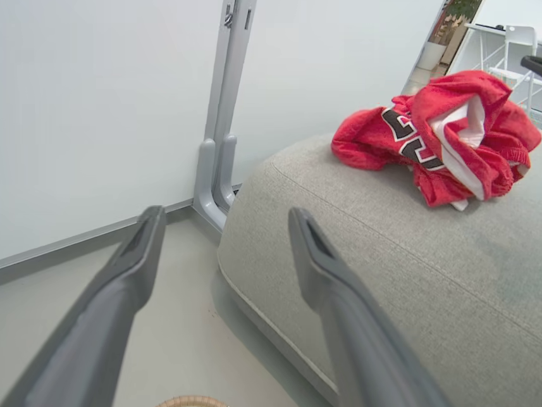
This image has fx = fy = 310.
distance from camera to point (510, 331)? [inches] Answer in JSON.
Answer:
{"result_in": 12.4}
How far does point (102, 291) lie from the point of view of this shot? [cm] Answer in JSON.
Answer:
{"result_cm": 6.8}
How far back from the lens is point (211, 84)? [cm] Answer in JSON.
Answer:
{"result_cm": 65.6}
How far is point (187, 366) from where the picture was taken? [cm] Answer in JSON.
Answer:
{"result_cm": 50.9}
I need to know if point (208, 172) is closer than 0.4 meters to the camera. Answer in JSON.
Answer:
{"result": false}
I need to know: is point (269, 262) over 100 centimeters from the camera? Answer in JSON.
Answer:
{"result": false}
